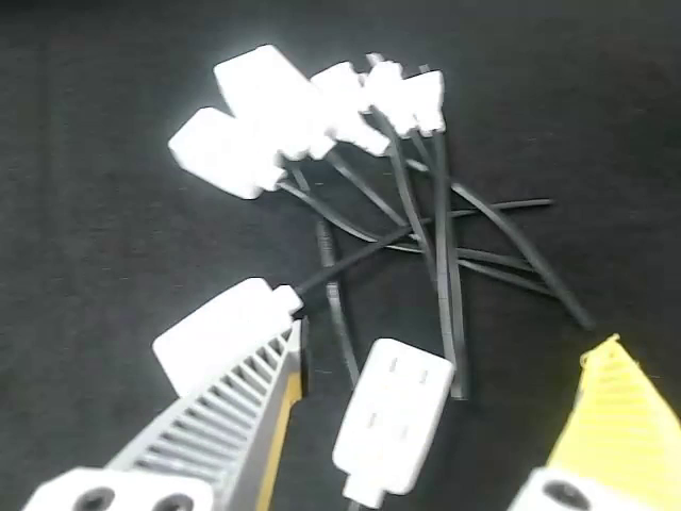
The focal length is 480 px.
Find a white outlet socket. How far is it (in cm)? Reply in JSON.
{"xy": [392, 426], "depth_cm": 17.2}
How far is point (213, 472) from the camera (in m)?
0.081
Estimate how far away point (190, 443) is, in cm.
8.6
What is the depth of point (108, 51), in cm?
30.2
